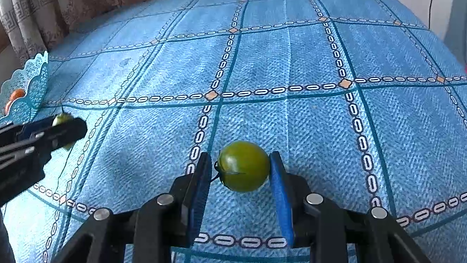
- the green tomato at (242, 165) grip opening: 3cm
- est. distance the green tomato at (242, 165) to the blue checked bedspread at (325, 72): 14cm
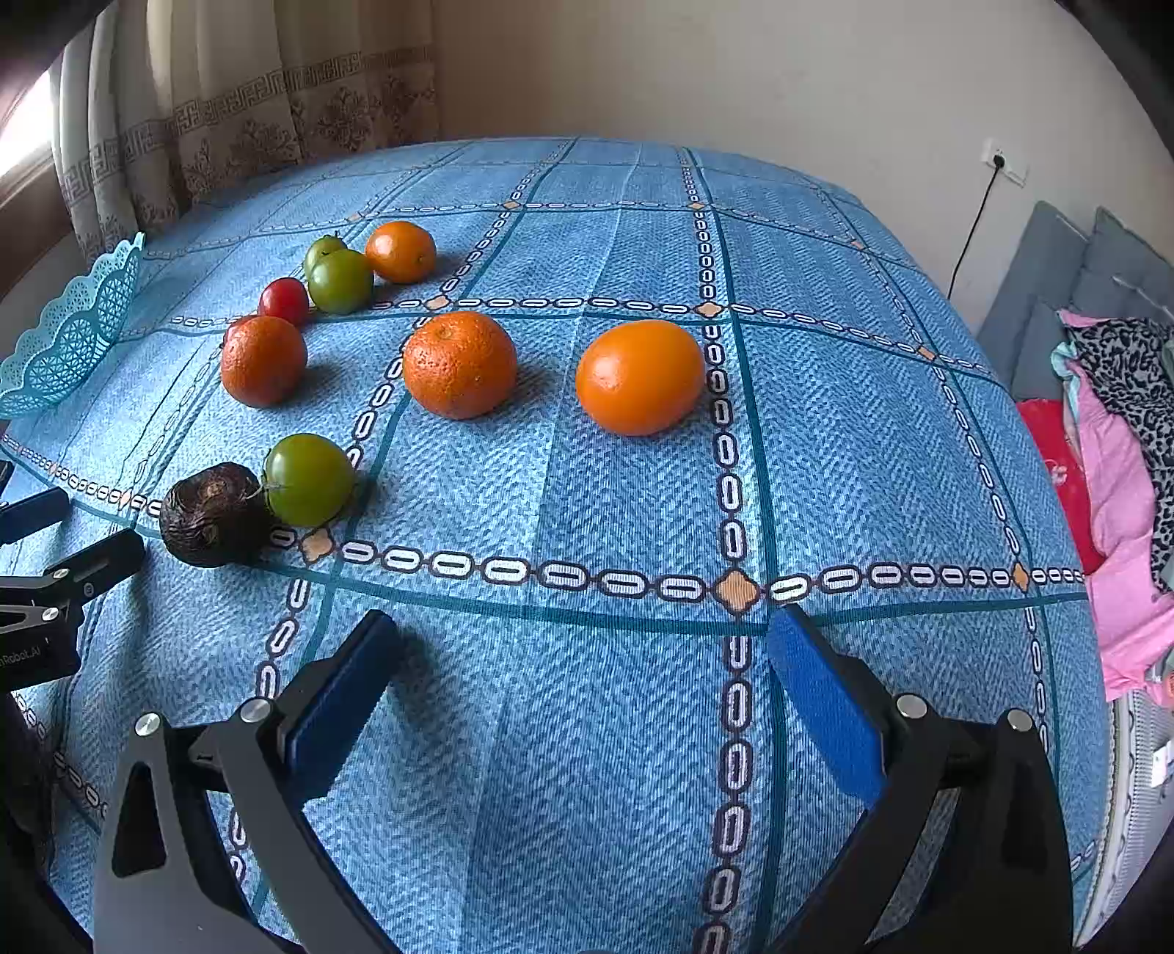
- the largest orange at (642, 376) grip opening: 4cm
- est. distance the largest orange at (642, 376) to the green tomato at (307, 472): 10cm
